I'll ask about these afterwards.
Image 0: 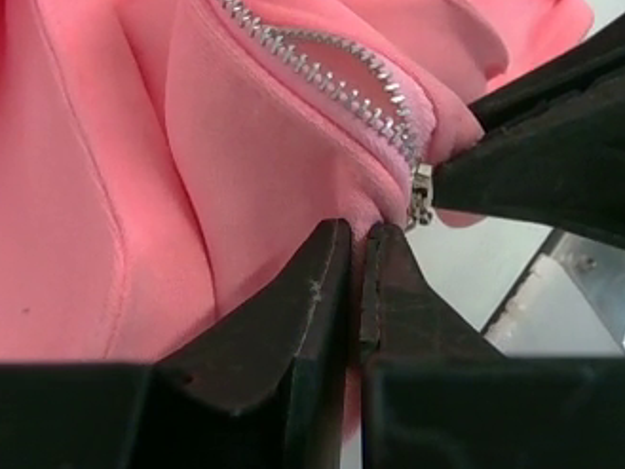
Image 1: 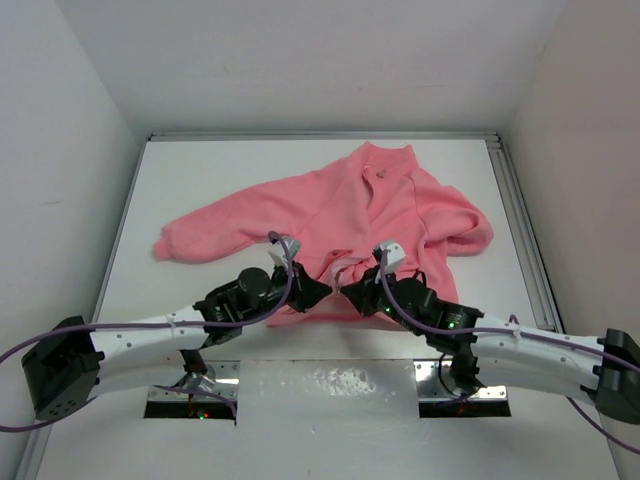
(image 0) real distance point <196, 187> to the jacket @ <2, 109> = 80 millimeters
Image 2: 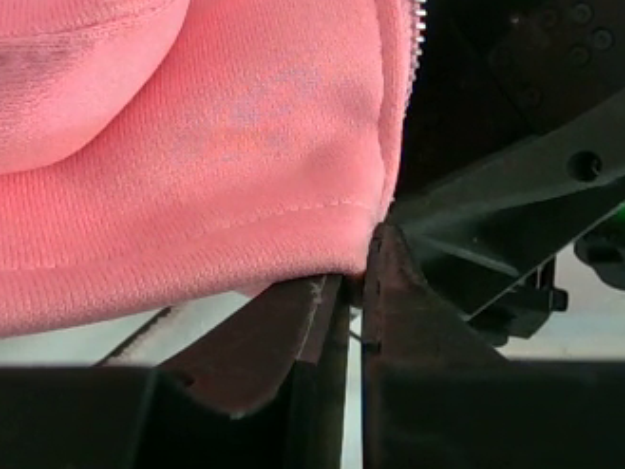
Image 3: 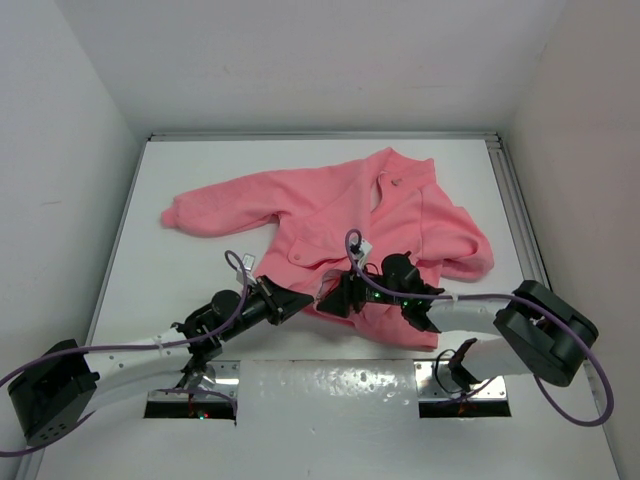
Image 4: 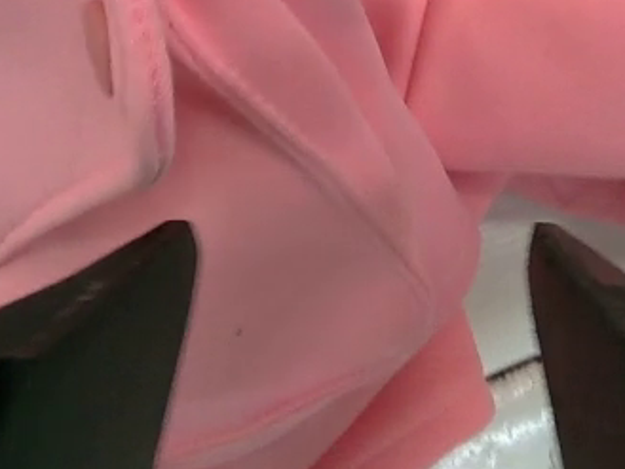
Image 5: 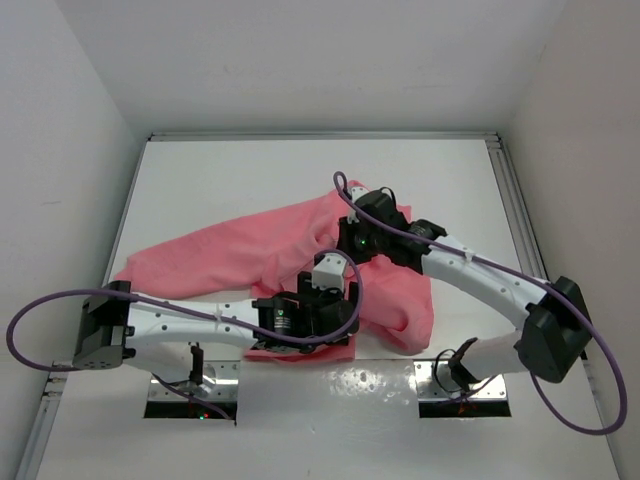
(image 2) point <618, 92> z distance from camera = 199 millimeters
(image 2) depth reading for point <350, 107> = 150 millimeters
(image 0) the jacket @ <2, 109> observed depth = 227 millimeters
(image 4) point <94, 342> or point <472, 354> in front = point <94, 342>
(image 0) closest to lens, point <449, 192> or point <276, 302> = point <276, 302>
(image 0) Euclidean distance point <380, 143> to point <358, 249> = 27 millimeters
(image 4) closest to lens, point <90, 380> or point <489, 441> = point <90, 380>
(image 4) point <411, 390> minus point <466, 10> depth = 49 millimeters
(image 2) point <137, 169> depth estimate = 140 millimeters
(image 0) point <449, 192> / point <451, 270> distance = 188 millimeters
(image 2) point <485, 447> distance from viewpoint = 32 millimeters
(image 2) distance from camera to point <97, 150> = 143 millimeters
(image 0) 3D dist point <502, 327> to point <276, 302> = 287 millimeters
